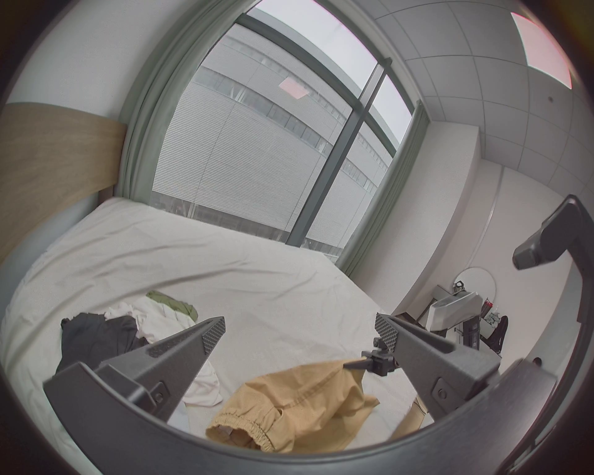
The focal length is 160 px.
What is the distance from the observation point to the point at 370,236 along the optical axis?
203.7 cm

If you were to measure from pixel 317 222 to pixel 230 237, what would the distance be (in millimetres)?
943

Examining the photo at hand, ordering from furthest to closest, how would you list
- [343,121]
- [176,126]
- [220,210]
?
1. [343,121]
2. [220,210]
3. [176,126]

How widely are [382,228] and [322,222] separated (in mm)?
981

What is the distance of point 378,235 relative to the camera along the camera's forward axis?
2.102 metres

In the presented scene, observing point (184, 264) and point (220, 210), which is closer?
point (184, 264)

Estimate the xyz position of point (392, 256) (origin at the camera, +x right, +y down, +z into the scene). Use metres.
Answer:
(1.254, 0.241, 1.907)

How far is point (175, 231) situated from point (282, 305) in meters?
0.721

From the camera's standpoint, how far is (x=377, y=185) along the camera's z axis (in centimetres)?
189.9

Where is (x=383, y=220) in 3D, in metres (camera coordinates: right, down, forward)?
(1.174, -0.245, 2.006)

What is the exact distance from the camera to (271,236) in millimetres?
1598

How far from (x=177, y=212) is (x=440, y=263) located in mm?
3109

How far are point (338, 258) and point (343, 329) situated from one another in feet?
4.653

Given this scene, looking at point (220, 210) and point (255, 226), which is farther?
point (255, 226)

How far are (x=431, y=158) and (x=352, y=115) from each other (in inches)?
52.08

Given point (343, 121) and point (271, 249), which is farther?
point (343, 121)

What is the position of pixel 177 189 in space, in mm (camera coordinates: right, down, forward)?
(-884, -362, 997)

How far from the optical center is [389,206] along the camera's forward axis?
1961 mm

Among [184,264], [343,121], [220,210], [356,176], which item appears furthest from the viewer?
[356,176]

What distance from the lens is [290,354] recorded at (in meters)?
0.475

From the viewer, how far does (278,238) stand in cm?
165.7

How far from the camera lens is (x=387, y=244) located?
6.511 feet

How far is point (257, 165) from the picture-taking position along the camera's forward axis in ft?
4.073
